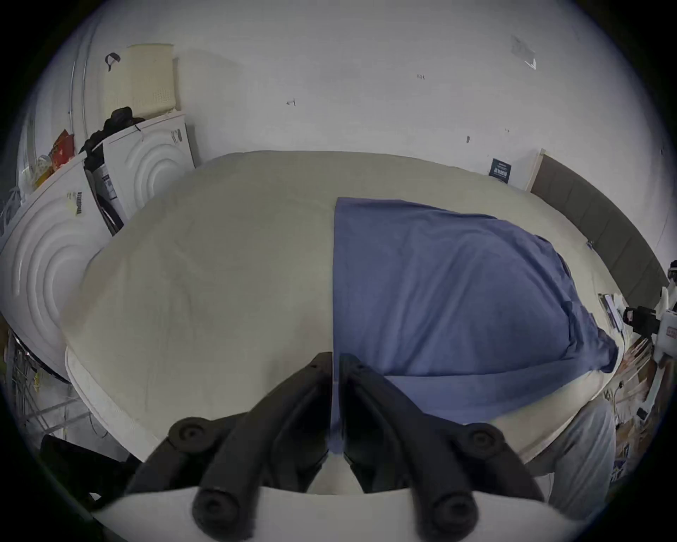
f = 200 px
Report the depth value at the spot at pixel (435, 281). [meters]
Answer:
0.285 meters
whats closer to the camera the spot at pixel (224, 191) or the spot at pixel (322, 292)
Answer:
the spot at pixel (322, 292)
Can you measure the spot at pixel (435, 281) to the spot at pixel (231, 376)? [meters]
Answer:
0.304 meters
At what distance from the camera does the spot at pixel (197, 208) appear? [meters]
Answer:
0.438 meters
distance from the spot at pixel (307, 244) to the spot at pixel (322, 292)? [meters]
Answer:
0.104 meters
